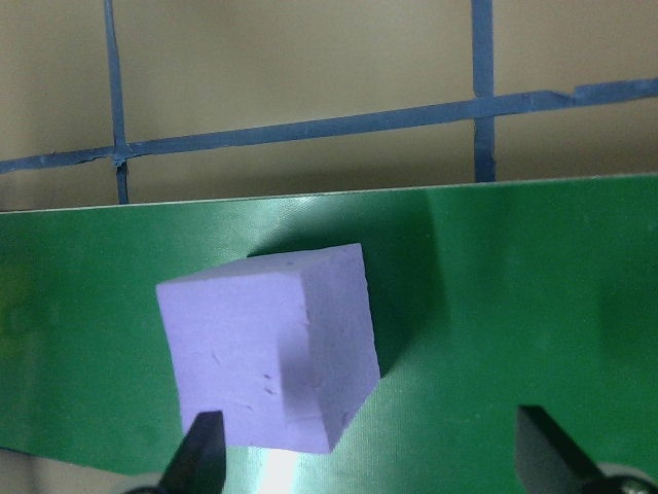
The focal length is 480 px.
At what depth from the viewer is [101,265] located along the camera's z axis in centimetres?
26.1

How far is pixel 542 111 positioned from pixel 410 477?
18.3 cm

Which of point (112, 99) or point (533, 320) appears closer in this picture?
point (533, 320)

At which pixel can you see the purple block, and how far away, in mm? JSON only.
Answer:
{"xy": [272, 354], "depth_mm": 161}

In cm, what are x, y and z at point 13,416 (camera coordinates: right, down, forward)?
(-20.3, 10.8, 30.0)

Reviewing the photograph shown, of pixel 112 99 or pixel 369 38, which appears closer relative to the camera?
pixel 369 38

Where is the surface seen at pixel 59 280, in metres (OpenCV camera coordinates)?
(-0.158, 0.020, 0.274)

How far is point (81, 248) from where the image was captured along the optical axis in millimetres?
265

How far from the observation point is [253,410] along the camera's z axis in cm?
16.7

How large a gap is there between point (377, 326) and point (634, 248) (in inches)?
3.99

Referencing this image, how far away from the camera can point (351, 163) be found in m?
0.275

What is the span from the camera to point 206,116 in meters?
0.308

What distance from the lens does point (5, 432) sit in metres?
0.305

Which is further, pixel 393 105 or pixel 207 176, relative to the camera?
pixel 207 176

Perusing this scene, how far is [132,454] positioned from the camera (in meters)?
0.264

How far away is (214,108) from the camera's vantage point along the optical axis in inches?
12.00

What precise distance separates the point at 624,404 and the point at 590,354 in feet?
0.070

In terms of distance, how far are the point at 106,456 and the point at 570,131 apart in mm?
305
